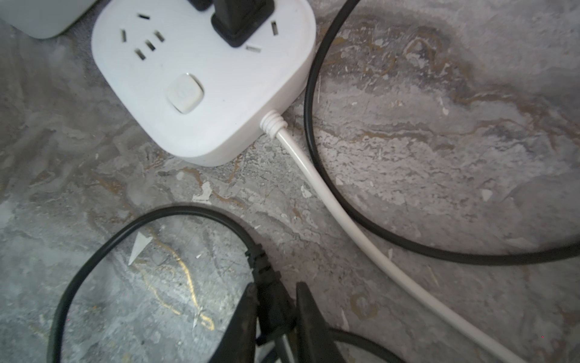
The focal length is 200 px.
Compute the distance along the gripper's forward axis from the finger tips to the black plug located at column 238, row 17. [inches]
2 in
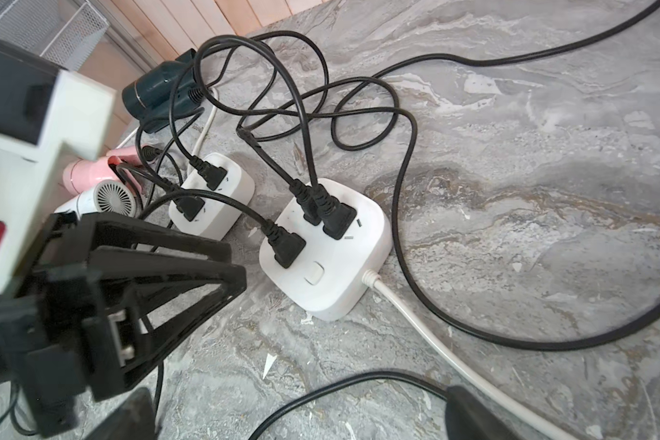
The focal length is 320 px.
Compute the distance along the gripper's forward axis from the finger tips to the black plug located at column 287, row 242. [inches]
7 in
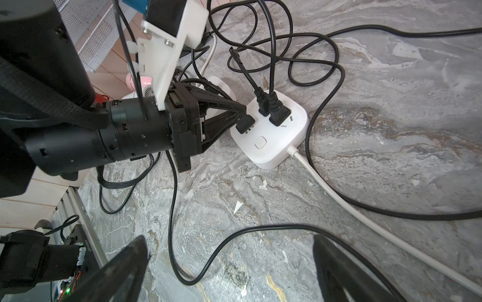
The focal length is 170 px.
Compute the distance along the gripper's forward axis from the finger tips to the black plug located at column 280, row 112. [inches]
6 in
